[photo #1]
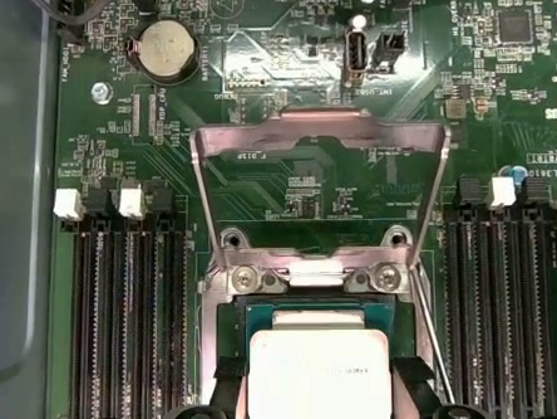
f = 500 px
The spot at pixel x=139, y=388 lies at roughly 16.7cm from the camera.
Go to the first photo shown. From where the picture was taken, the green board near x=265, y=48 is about 17.3cm away.
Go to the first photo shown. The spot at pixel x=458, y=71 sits 17.0cm from the camera.
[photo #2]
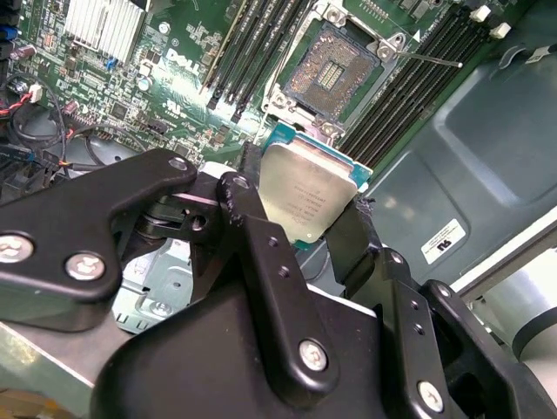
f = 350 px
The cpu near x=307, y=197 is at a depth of 14.7cm.
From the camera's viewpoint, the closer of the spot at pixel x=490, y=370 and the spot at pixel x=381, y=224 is the spot at pixel x=490, y=370.
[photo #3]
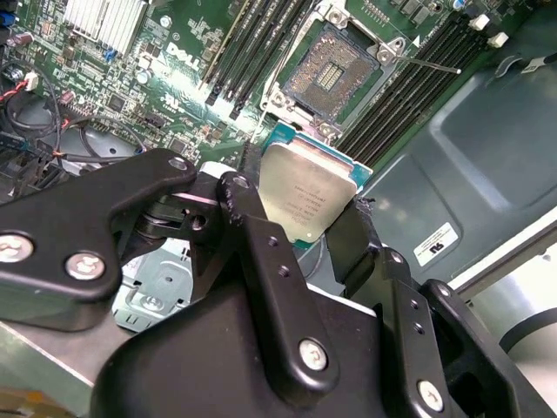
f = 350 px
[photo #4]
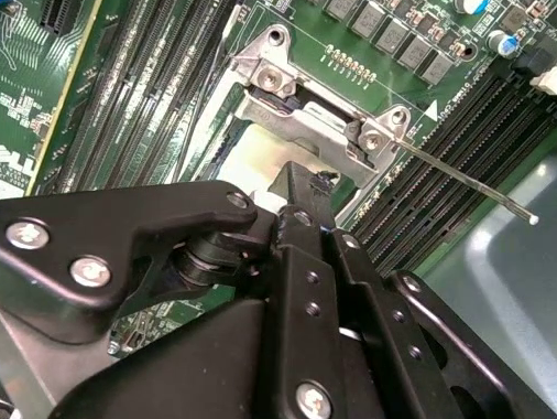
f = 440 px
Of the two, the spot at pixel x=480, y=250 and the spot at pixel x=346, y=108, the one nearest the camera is the spot at pixel x=346, y=108.
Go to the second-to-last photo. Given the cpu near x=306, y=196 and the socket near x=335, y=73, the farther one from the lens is the socket.
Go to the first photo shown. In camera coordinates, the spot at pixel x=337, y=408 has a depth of 14.7cm.
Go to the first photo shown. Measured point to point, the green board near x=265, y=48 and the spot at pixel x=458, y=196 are 8.3cm apart.
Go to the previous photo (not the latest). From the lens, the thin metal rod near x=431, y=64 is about 25.6cm away.
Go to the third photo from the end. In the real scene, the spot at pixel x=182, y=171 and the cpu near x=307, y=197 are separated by 6.2cm, point to point.
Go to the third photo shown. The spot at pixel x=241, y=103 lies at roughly 27.8cm from the camera.
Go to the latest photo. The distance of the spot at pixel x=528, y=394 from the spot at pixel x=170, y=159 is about 14.2cm.
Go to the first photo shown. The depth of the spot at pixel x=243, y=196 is 17.1cm.
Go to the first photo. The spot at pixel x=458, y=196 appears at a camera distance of 15.4cm.
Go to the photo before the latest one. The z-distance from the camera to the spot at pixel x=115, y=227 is 7.9cm.
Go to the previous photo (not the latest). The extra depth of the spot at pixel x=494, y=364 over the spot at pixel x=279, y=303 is 2.1cm.
